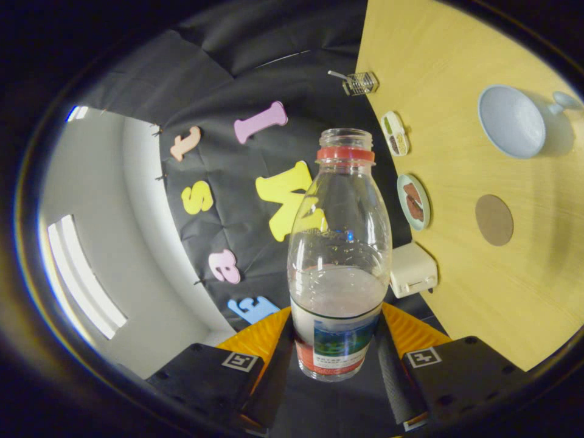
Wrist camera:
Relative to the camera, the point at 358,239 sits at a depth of 0.085 m.
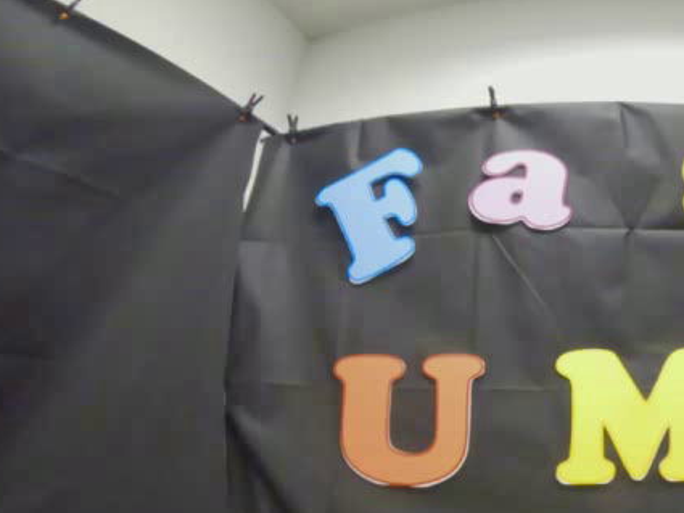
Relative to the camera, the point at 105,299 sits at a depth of 0.976 m.
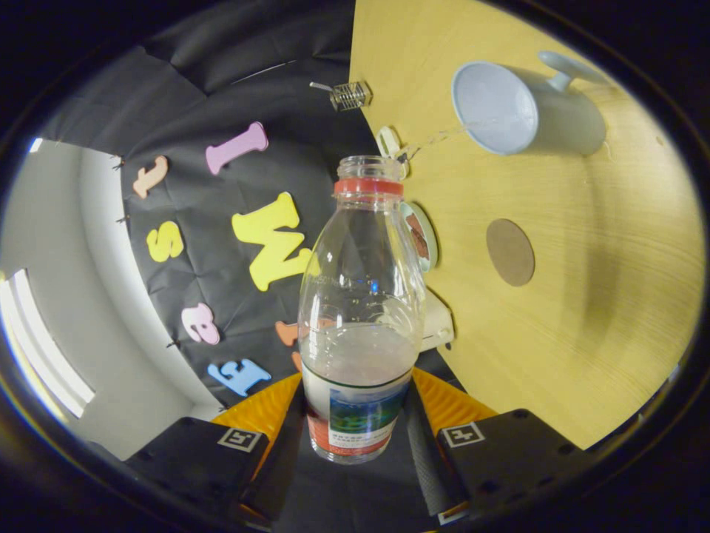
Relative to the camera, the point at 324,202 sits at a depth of 0.775 m.
